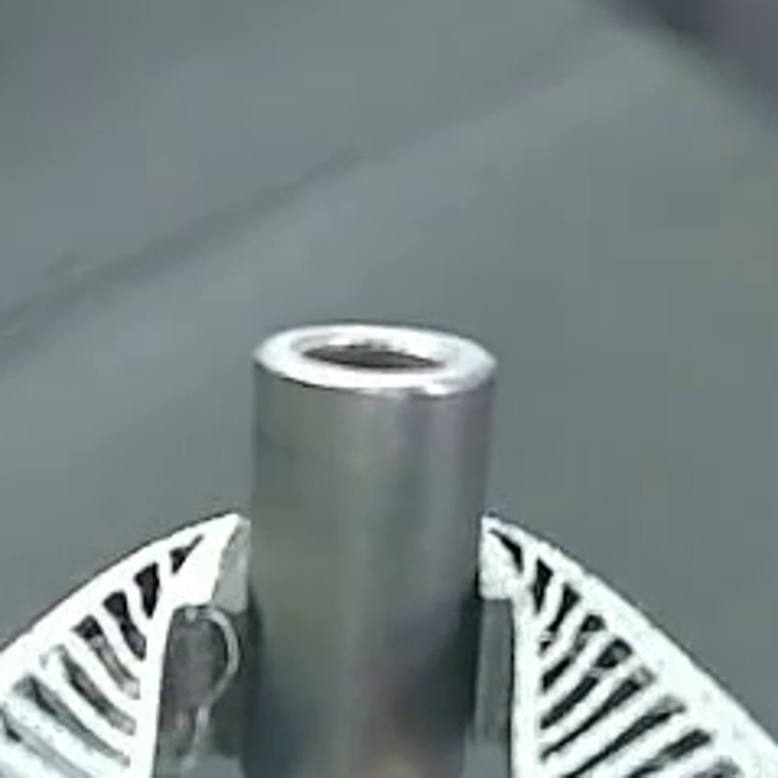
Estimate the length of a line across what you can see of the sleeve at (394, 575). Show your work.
Physical span ≈ 1.9 cm
Edges: (248, 563), (475, 582)
Span in pixels = √((475 − 248)² + (582 − 563)²) = 228 px
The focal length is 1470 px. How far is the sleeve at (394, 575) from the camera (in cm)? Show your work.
Distance from the camera = focal length × physical span ÷ span in pixels = 1470 × 1.9 ÷ 228 = 12.2 cm
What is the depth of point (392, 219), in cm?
44.8
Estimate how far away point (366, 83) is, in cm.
49.0
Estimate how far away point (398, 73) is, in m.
0.498
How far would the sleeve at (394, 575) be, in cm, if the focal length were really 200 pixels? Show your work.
Distance from the camera = focal length × physical span ÷ span in pixels = 200 × 1.9 ÷ 228 = 1.7 cm
